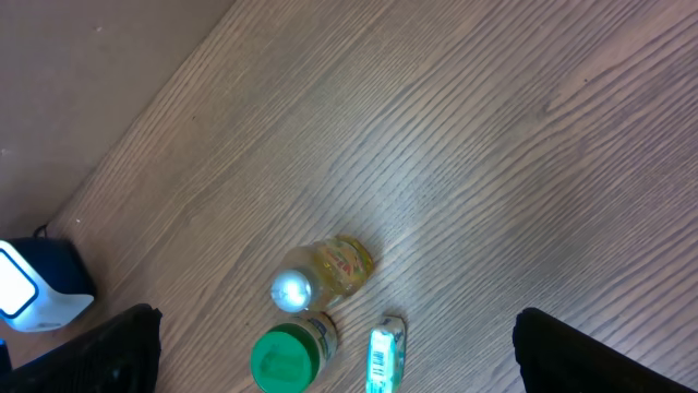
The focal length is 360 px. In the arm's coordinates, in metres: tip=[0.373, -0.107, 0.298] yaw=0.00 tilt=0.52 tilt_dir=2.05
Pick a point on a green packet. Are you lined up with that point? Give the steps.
Green packet: at (386, 344)
Where the gripper would land: (417, 236)
Offset right in the image: about -0.025 m
Offset up in the image: about -0.102 m
Image right, in the arm's axes = (cos(yaw), sin(yaw)) = (cos(0.00), sin(0.00)) = (1.000, 0.000)
Image up, in the arm's axes = (-sin(yaw), cos(yaw)) = (0.000, 1.000)
Move = offset right * image right + offset up * image up = -0.025 * (1.000, 0.000) + (-0.102) * (0.000, 1.000) = (-0.025, -0.102) m
Target = tip + move = (0.373, -0.107) + (-0.025, -0.102) = (0.348, -0.209) m
Length of the move = sqrt((-0.025)^2 + (-0.102)^2) = 0.105 m
Lined up (within 0.02 m)? 0.105 >= 0.02, so no
